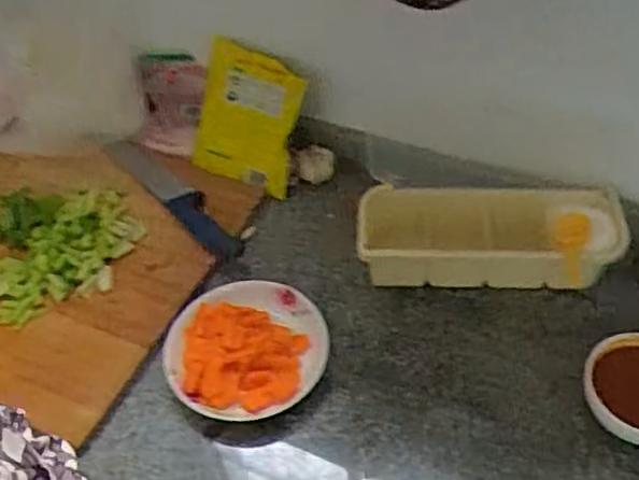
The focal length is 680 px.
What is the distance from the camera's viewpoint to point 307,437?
69.4 centimetres

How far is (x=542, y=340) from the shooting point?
77.1 cm

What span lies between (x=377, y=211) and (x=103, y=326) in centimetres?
36.2

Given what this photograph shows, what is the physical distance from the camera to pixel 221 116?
0.90 meters

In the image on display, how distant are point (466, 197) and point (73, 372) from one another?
0.49 m

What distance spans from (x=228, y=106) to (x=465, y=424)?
48.4cm

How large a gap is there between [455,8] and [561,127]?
1.046 feet

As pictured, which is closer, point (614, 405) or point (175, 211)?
point (614, 405)

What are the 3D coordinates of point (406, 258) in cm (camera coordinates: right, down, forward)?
(9.8, 2.1, 77.3)

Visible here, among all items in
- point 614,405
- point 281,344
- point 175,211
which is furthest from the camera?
point 175,211

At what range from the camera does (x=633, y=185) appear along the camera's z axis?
85.4cm

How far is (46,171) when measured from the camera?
0.91m

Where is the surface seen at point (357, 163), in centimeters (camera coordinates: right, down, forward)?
(5.1, -10.2, 90.1)

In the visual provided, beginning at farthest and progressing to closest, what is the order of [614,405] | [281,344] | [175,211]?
[175,211], [281,344], [614,405]

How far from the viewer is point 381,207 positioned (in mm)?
865

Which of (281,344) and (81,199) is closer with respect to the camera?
(281,344)

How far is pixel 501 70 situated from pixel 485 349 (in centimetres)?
30.3

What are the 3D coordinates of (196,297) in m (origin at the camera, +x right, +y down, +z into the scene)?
(-0.140, 0.066, 0.776)

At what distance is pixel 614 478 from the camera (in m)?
0.65

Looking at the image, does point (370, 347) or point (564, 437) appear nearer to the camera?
point (564, 437)

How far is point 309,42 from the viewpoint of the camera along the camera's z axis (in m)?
0.74

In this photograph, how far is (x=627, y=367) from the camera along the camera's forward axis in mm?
677

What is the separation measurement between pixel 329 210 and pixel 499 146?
0.23 m
